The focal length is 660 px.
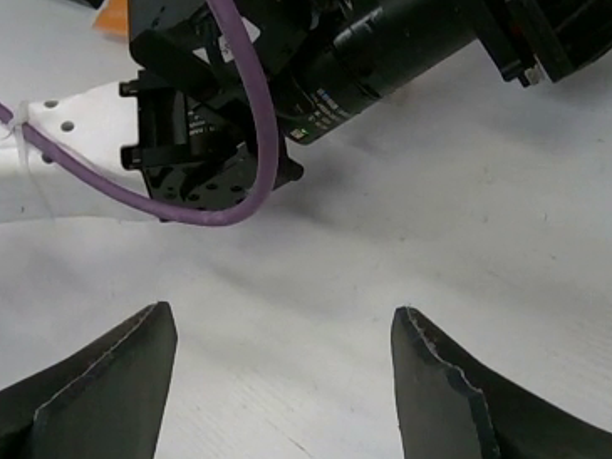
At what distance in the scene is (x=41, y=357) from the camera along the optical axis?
1.622ft

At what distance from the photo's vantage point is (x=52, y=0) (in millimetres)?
670

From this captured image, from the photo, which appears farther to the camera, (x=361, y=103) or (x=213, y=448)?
(x=213, y=448)

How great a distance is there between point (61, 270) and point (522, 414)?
0.485 metres

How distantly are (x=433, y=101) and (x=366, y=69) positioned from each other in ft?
0.316

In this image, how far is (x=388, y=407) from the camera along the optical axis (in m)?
0.339

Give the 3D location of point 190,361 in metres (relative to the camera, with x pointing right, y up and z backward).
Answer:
(-0.074, -0.084, -0.418)

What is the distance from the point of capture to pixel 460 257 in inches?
13.66

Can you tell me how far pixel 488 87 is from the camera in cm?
37.3

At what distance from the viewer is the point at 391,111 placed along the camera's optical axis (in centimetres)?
40.3

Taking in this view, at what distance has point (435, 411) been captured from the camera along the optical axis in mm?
102

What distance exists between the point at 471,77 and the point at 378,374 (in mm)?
178

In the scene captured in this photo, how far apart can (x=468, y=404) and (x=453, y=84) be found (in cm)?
32.5

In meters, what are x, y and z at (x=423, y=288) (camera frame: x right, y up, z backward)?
(0.063, -0.032, -0.351)

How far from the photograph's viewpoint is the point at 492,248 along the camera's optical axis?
339mm

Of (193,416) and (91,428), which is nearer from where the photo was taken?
(91,428)

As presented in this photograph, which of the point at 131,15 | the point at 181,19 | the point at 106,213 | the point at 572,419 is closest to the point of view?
the point at 572,419

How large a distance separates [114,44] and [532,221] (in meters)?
0.412

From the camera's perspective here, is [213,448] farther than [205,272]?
No

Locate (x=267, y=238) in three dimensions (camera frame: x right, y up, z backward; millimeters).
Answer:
(-24, -6, -419)

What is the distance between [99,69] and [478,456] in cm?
57.3

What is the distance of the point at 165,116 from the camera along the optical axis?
342 millimetres

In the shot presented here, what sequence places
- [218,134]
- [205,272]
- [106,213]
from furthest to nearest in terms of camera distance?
1. [205,272]
2. [106,213]
3. [218,134]
